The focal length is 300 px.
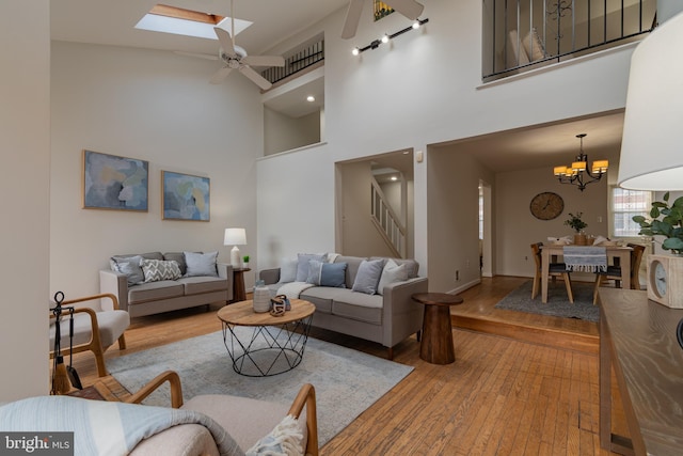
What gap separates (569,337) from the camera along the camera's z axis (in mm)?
2986

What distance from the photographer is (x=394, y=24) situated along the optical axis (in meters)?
4.10

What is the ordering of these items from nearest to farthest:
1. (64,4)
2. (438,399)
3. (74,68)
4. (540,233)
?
(438,399)
(64,4)
(74,68)
(540,233)

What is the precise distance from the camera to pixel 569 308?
391 cm

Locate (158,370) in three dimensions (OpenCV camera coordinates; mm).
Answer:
(-1584, 1228, 2600)

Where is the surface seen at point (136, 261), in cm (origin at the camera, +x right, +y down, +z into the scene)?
(-275, 44, 402)

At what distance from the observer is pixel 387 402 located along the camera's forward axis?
2.12m

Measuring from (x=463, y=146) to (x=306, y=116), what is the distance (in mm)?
3793

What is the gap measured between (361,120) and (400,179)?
324 cm

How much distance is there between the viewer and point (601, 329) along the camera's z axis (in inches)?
69.1

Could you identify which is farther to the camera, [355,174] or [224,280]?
[355,174]

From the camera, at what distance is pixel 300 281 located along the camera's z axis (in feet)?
13.0

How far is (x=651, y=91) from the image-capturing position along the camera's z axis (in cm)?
60

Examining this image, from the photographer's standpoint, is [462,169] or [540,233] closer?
[462,169]

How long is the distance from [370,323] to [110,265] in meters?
3.67

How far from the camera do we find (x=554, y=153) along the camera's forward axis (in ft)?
17.9

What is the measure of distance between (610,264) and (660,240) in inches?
64.6

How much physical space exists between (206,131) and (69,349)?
3.95 metres

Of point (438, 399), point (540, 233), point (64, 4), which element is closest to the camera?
point (438, 399)

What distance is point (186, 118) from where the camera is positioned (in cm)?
498

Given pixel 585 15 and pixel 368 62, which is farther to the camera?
pixel 585 15

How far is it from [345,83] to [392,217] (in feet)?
10.2

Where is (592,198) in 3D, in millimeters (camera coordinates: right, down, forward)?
(5190, -617, 6203)
